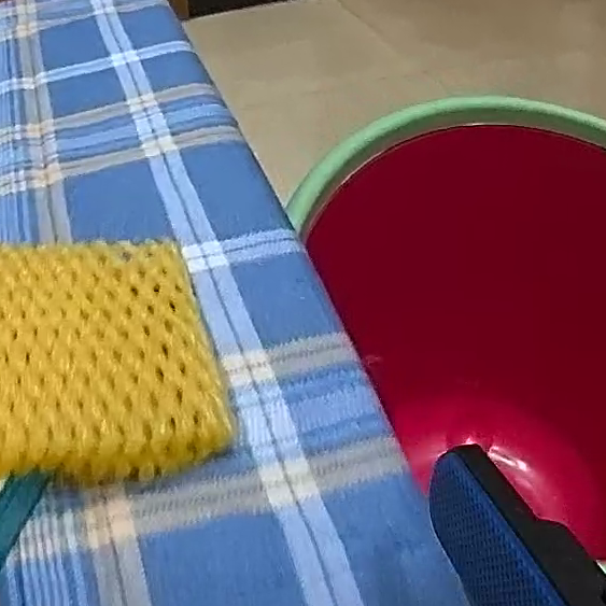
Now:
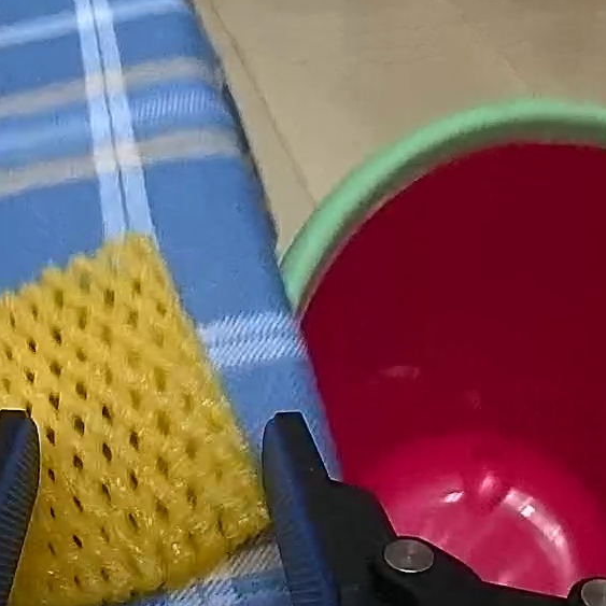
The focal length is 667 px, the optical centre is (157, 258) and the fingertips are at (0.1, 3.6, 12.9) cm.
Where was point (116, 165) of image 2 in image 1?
[160, 151]
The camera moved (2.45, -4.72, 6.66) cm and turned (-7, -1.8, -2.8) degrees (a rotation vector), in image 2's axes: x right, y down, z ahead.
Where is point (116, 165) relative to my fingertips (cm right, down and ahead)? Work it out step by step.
Match in image 1: (160, 151)
Lens distortion: small
Without the rotation = (160, 151) rotated by (7, 1.8, 2.8) degrees = (189, 66)
Disparity in y = 66 − 165 = -99 px
Pixels from centre = 66 − 258 = -192 px
Depth = (focal length × move down − pixels from centre × move ahead) ÷ disparity = (667 × (-4.72) − (-192) × 6.66) ÷ (-99) = (-3148.24 − (-1278.72)) ÷ (-99) = -1869.52 ÷ (-99) = 18.9 cm
Right of the camera = (x − centre x) × depth ÷ focal length = (116 − 157) × 18.9 ÷ 667 = -1.2 cm
Down from the camera = (y − centre y) × depth ÷ focal length = (165 − 258) × 18.9 ÷ 667 = -2.6 cm
Offset = (right, down, depth) − fingertips = (-1.2, -2.6, 18.9) − (0.1, 3.6, 12.9) = (-1.3, -6.2, 6.0) cm
Would the fingertips close on that exact spot? no
